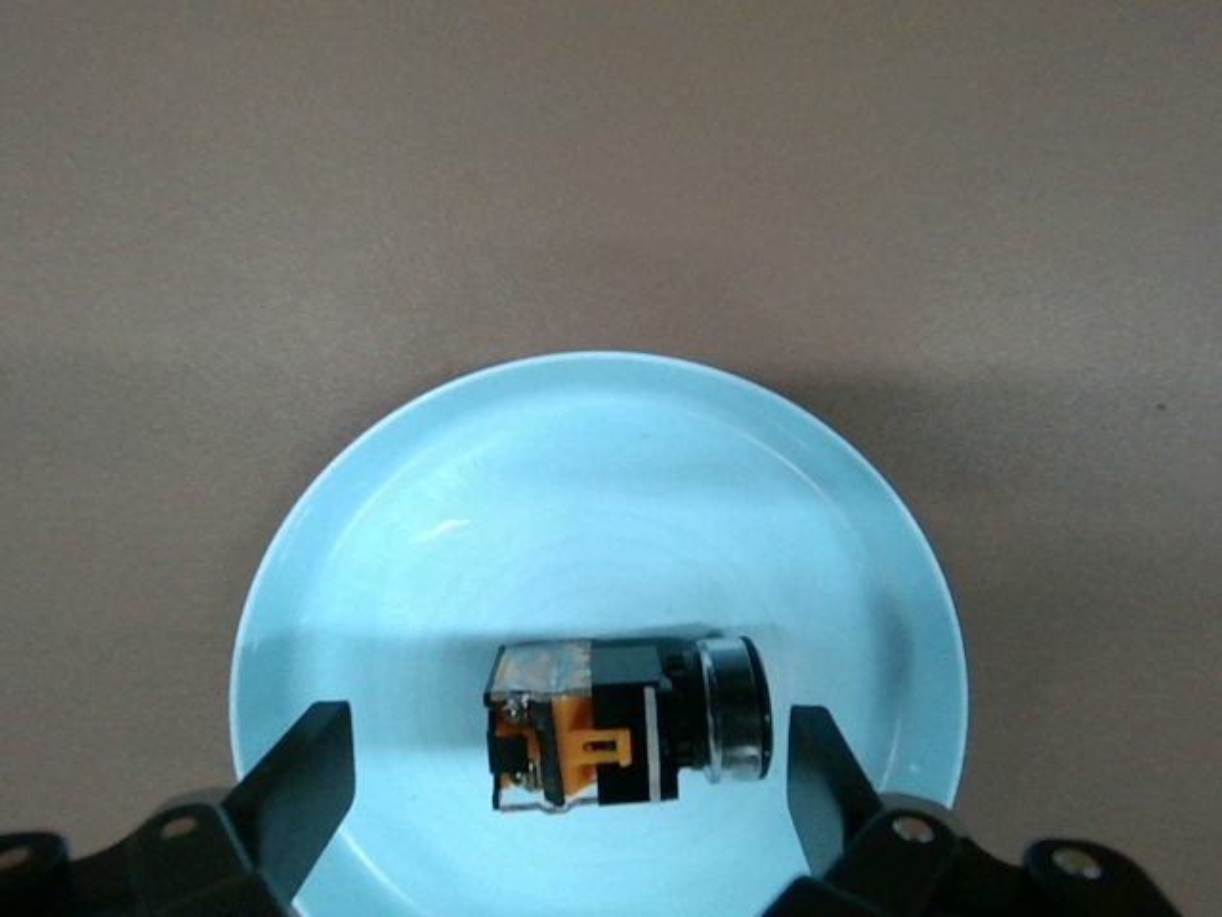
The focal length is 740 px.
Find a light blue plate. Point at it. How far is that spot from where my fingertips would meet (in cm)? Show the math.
Where the fingertips would meet: at (570, 746), depth ≈ 16.4 cm
Light blue plate: at (569, 495), depth ≈ 19.2 cm
Ahead = object depth - fingertip depth = 19.2 - 16.4 = 2.8 cm
Right of the fingertips ≈ -0.2 cm
Down from the fingertips ≈ -5.5 cm
Distance = sqrt(ahead^2 + right^2 + down^2) = sqrt(2.8^2 + (-0.2)^2 + (-5.5)^2) = 6.2 cm
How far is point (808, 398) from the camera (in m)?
0.198
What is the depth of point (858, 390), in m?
0.198
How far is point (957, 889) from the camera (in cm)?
9.7
